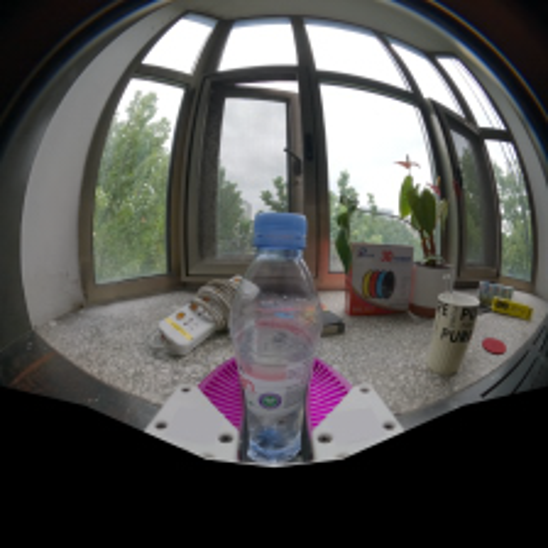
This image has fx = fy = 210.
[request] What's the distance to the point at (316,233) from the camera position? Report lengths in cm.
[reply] 79.3
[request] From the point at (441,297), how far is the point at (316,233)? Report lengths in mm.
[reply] 564
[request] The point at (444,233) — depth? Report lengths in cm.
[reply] 83.5
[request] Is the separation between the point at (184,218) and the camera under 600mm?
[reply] No
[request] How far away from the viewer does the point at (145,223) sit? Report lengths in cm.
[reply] 79.2
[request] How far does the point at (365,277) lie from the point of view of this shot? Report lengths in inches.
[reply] 22.5
